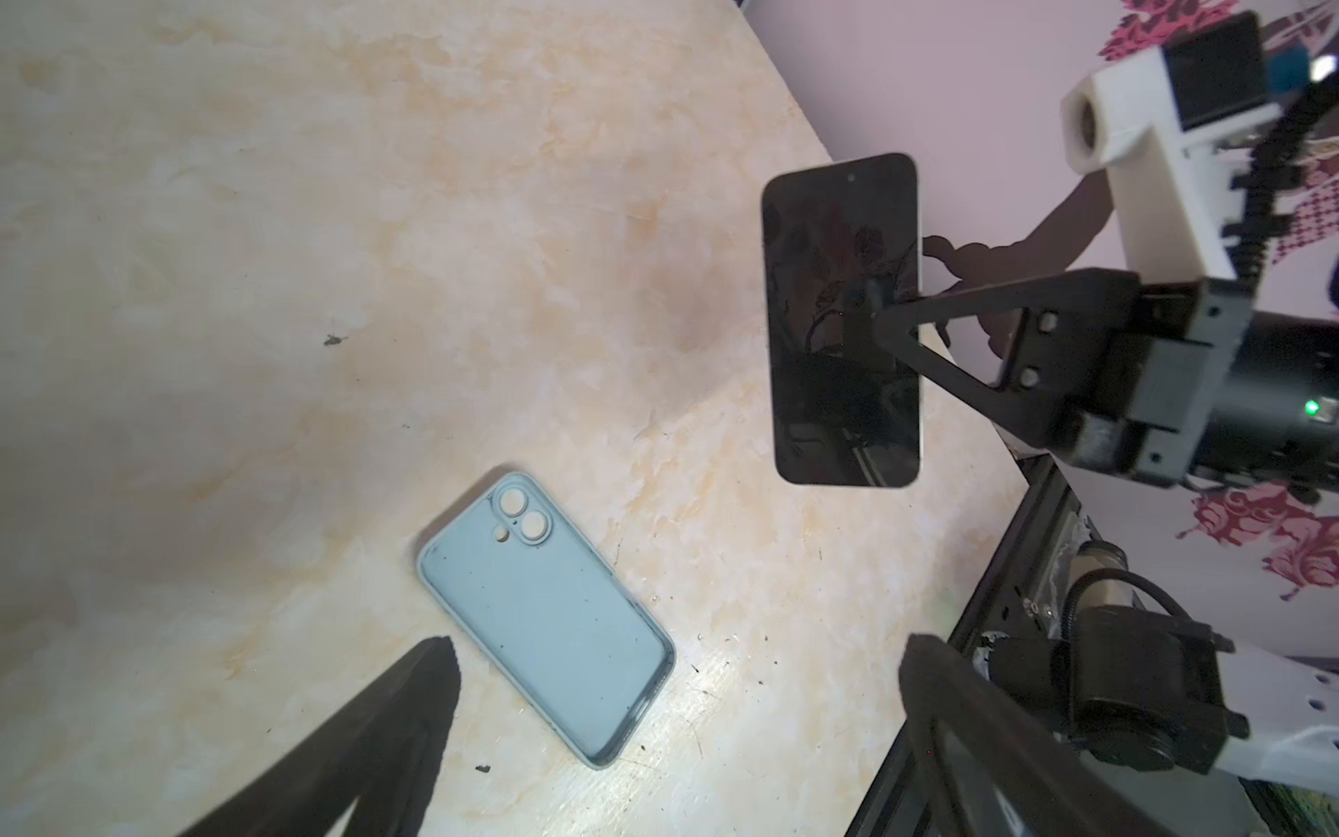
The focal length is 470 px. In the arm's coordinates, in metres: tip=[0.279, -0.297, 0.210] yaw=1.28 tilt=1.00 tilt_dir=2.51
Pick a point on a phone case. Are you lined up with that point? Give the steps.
Phone case: at (537, 600)
Going straight down, the gripper lands at: (505, 650)
Offset right in the picture ≈ 0.013 m
Offset up in the picture ≈ 0.025 m
Picture right, in the arm's axes = (cos(yaw), sin(yaw)) = (cos(1.28), sin(1.28)) = (0.287, 0.958)
Picture up, in the arm's axes = (-sin(yaw), cos(yaw)) = (-0.958, 0.287)
Move = offset right · picture right + offset up · picture up = 0.013 · (0.287, 0.958) + 0.025 · (-0.958, 0.287) = (-0.020, 0.020) m
Target = tip + move = (0.279, -0.297) + (-0.020, 0.020) = (0.259, -0.277) m
Length of the move = √((-0.020)² + 0.020²) = 0.028 m
Lined up (within 0.02 m)? 0.028 ≥ 0.02, so no
